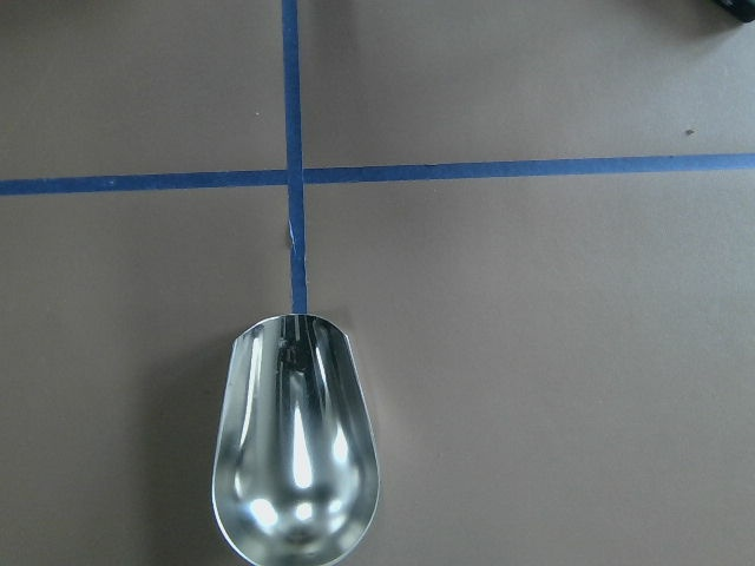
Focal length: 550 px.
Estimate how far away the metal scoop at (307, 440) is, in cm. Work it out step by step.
Physical size ≈ 9.3 cm
Opposite edges: (218, 440), (373, 440)
Size in the image = 373 − 218 = 155 px
Distance = focal length × physical size ÷ size in the image = 550 × 9.3 ÷ 155 = 33.0 cm
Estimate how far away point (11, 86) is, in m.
0.35
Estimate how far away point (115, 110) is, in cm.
35.3
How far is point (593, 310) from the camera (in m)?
0.36
